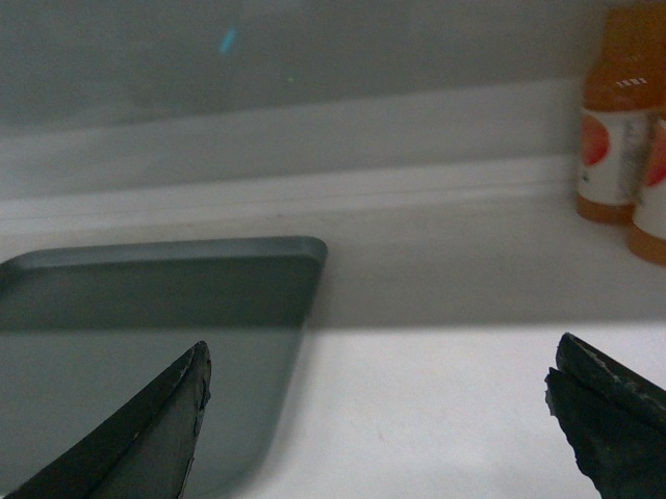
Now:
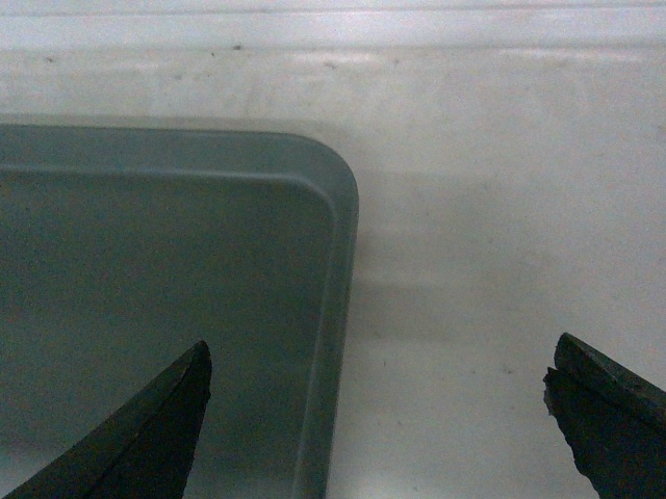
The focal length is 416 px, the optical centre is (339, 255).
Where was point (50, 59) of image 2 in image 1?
[186, 224]
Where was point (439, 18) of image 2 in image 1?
[365, 199]
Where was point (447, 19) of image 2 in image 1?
[369, 199]
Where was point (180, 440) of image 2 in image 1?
on the gripper
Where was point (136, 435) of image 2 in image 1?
on the gripper
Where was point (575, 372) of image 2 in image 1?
on the gripper
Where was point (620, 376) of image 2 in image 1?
on the gripper
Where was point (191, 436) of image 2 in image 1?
on the gripper
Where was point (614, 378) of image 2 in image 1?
on the gripper
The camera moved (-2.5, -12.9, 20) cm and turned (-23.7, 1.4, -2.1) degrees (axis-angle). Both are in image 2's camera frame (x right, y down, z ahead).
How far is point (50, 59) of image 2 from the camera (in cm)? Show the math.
Match in image 1: (186, 224)
Lens distortion: small
Without the rotation = (186, 224) rotated by (23.7, -1.4, 2.1) degrees = (158, 26)
Disparity in x = 158 - 50 = 108 px
Pixels from centre = 158 - 339 = -181 px
Depth = (focal length * move right - pixels from centre * move ahead) / disparity = (416 * (-2.5) - (-181) * 20) / 108 = (-1040 - (-3620)) / 108 = 2580 / 108 = 23.9 cm
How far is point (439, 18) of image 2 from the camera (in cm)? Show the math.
Match in image 1: (365, 199)
Lens distortion: small
Without the rotation = (365, 199) rotated by (23.7, -1.4, 2.1) degrees = (364, 3)
Disparity in x = 364 - 439 = -75 px
Pixels from centre = 364 - 339 = 25 px
Depth = (focal length * move right - pixels from centre * move ahead) / disparity = (416 * (-2.5) - 25 * 20) / (-75) = (-1040 - 500) / (-75) = -1540 / (-75) = 20.5 cm
